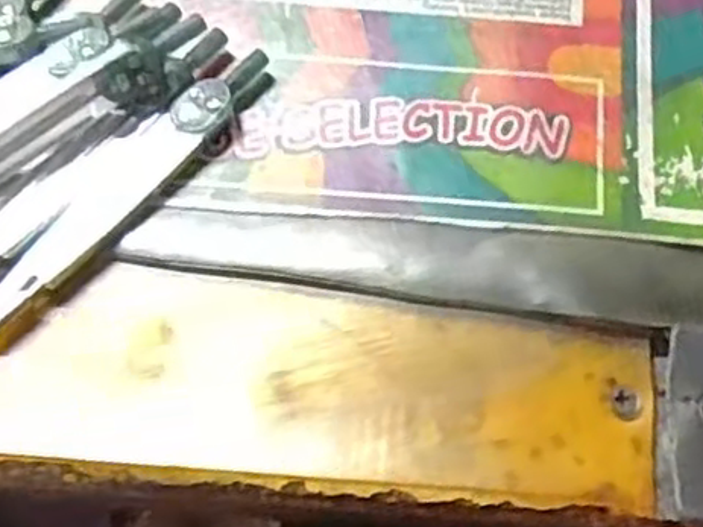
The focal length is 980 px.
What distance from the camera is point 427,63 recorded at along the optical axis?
290 millimetres

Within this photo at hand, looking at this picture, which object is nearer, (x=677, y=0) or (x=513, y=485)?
(x=513, y=485)

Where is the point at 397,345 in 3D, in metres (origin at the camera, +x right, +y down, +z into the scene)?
(0.012, 0.021, 0.252)

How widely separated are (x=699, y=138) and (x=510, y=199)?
2.31 inches

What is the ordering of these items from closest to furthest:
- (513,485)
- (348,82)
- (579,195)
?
(513,485), (579,195), (348,82)

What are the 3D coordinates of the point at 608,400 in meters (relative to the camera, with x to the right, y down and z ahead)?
(0.064, 0.034, 0.243)

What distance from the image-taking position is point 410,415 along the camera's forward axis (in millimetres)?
243

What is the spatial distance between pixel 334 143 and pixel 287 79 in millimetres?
27

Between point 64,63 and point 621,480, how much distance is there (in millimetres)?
184

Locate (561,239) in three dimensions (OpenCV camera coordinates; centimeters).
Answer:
(5.6, -0.6, 25.8)

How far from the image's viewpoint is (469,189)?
269 millimetres

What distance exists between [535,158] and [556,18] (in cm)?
5.3

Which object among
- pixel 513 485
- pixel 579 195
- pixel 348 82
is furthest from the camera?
pixel 348 82

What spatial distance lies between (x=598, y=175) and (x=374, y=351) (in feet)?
0.263

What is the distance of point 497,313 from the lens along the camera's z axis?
0.829ft

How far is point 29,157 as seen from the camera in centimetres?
27.4

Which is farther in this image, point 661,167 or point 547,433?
point 661,167

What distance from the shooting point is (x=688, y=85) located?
28.0 centimetres

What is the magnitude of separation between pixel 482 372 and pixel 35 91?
0.468ft

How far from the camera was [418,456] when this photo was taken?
238 millimetres

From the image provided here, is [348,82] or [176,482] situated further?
[348,82]

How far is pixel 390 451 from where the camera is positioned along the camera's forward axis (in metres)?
0.237

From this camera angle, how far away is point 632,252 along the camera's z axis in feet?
0.831
